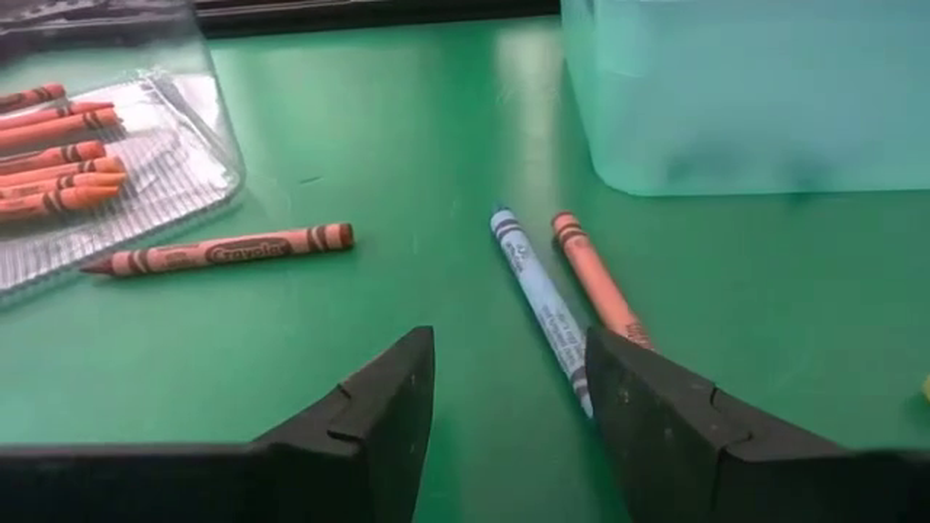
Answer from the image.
the light blue crayon seen at (538, 297) distance from lens (cm):
13.2
the light blue crayon seen at (538, 297) horizontal offset from tool tip (cm):
right: 0.9
